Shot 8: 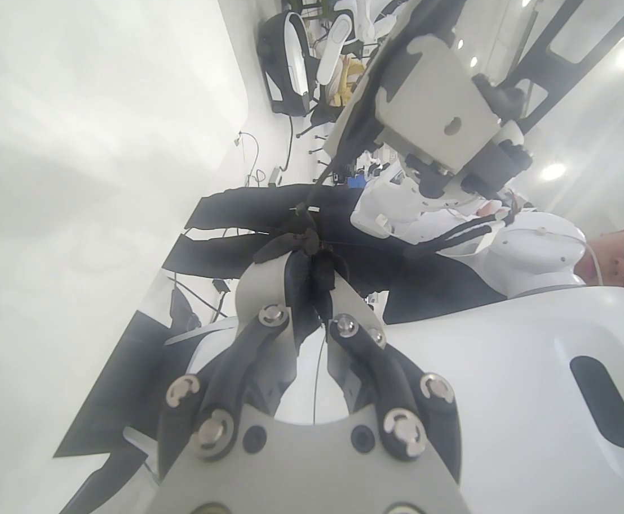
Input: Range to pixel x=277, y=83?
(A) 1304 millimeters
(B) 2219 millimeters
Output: B
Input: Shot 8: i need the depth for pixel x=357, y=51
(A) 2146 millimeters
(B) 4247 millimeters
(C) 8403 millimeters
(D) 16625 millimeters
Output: A
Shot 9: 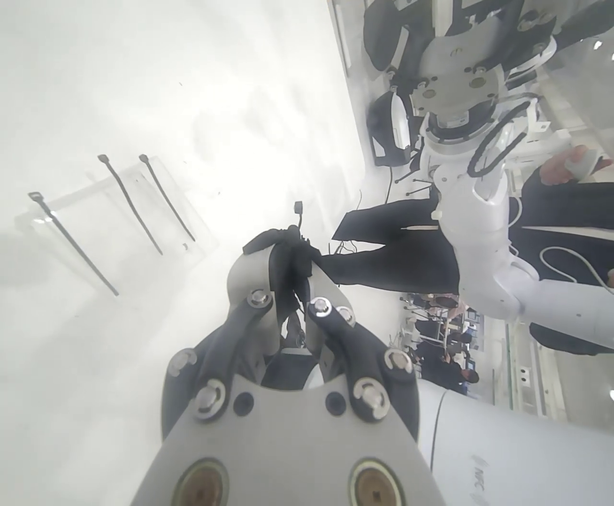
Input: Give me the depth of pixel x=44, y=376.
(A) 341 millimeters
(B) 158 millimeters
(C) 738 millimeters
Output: B
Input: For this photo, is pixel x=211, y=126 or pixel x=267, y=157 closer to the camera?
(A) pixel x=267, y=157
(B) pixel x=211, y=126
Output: B
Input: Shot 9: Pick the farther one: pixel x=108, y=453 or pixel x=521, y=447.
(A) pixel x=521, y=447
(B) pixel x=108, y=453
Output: A
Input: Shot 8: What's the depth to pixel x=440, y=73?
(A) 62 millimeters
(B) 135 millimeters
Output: A
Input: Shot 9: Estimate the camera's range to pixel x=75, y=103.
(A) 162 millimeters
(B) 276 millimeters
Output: A
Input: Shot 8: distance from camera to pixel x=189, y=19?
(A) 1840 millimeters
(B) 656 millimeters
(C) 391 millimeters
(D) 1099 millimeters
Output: C
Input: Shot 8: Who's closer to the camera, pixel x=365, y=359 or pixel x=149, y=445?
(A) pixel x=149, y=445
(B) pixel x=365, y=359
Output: B
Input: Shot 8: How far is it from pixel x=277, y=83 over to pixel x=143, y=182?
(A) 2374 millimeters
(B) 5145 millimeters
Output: A
